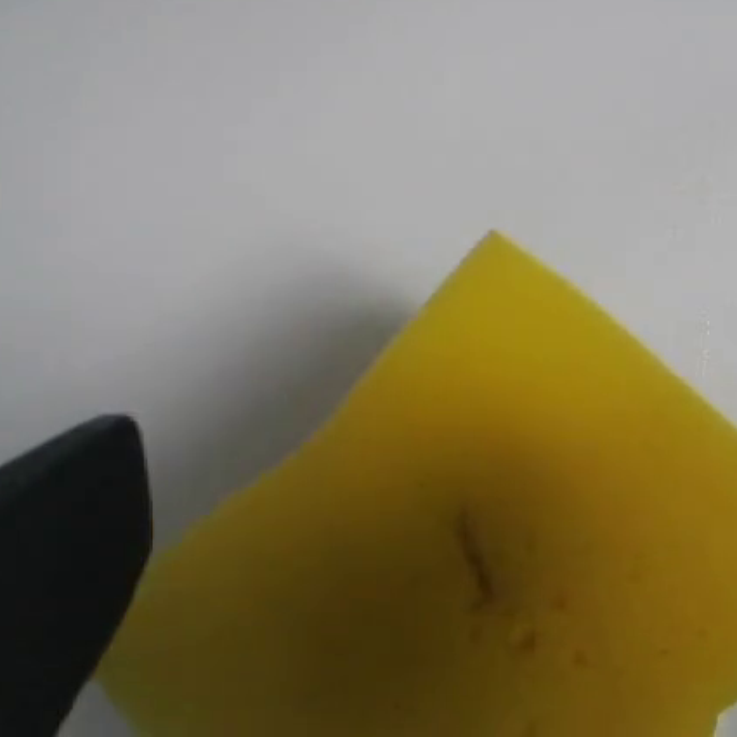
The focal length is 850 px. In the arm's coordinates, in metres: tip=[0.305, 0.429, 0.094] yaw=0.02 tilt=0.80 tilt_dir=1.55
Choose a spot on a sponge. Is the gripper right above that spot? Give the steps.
Sponge: pixel (505, 477)
Going straight down, the gripper lands at: (478, 564)
Gap right in the image ≈ 0.004 m
Gap up in the image ≈ 0.016 m
Image right, in the arm's axes = (cos(yaw), sin(yaw)) = (cos(0.02), sin(0.02)) = (1.000, 0.020)
Image up, in the arm's axes = (-sin(yaw), cos(yaw)) = (-0.020, 1.000)
Move = gap right * image right + gap up * image up = 0.004 * (1.000, 0.020) + 0.016 * (-0.020, 1.000) = (0.004, 0.016) m
Target = tip + move = (0.305, 0.429) + (0.004, 0.016) = (0.309, 0.445) m
Distance to move = sqrt(0.004^2 + 0.016^2) = 0.016 m
Lined up (within 0.02 m)? 0.016 < 0.02, so yes
